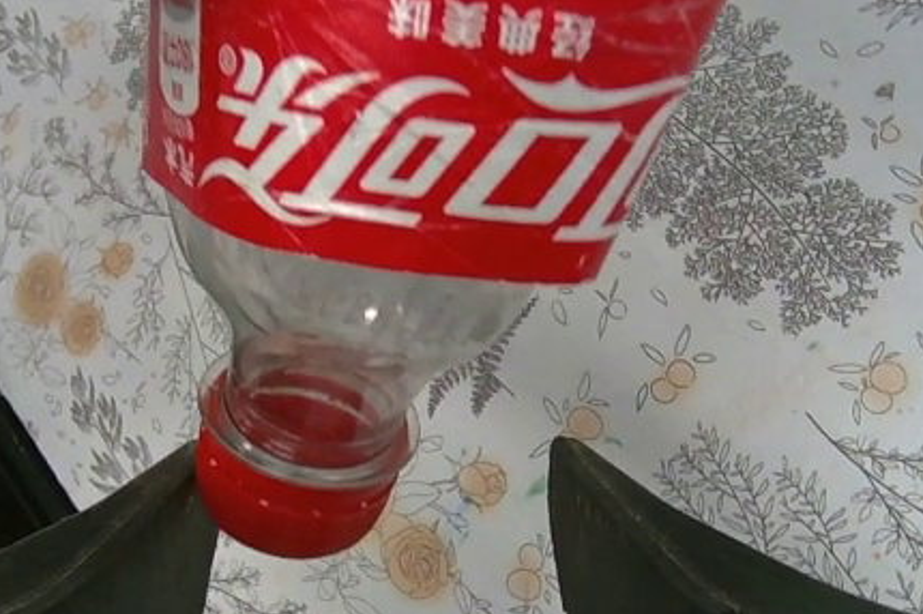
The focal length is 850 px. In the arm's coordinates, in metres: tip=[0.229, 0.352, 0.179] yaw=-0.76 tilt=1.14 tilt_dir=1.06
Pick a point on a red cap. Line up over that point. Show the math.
Red cap: pixel (288, 518)
Going straight down, the gripper lands at: (383, 459)
Error right in the image: about 0.006 m (as if seen from straight overhead; perspective puts the point's pixel left of the landing spot)
Error up in the image: about -0.011 m
Image right, in the arm's axes = (cos(yaw), sin(yaw)) = (cos(-0.76), sin(-0.76)) = (0.725, -0.689)
Image up, in the arm's axes = (-sin(yaw), cos(yaw)) = (0.689, 0.725)
Move = error right * image right + error up * image up = 0.006 * (0.725, -0.689) + (-0.011) * (0.689, 0.725) = (-0.003, -0.012) m
Target = tip + move = (0.229, 0.352) + (-0.003, -0.012) = (0.226, 0.340) m
Distance to move = sqrt((-0.003)^2 + (-0.012)^2) = 0.012 m
Lined up to begin with (within 0.02 m)? 0.012 < 0.02, so yes
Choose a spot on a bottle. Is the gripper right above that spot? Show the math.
Bottle: pixel (430, 31)
Going straight down, the gripper lands at: (383, 459)
Error right in the image: about 0.047 m
Error up in the image: about 0.026 m
Image right, in the arm's axes = (cos(yaw), sin(yaw)) = (cos(-0.76), sin(-0.76)) = (0.725, -0.689)
Image up, in the arm's axes = (-sin(yaw), cos(yaw)) = (0.689, 0.725)
Move = error right * image right + error up * image up = 0.047 * (0.725, -0.689) + 0.026 * (0.689, 0.725) = (0.052, -0.014) m
Target = tip + move = (0.229, 0.352) + (0.052, -0.014) = (0.281, 0.338) m
Distance to move = sqrt(0.052^2 + (-0.014)^2) = 0.054 m
Lined up (within 0.02 m)? 0.054 >= 0.02, so no
